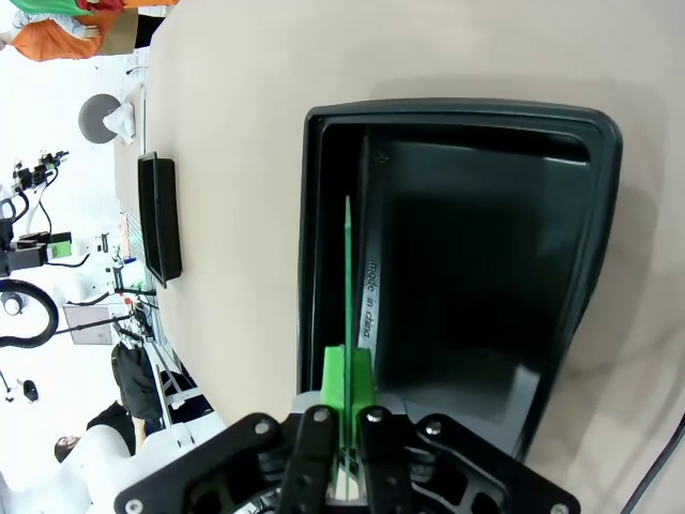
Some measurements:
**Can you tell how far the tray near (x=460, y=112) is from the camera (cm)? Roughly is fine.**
11

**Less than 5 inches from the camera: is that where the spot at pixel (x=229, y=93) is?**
no

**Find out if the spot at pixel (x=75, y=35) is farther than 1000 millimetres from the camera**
yes

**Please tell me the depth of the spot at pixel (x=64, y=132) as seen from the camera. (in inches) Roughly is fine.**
92

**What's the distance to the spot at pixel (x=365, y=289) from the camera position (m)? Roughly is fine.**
0.21

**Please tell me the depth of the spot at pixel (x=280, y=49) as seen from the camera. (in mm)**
235

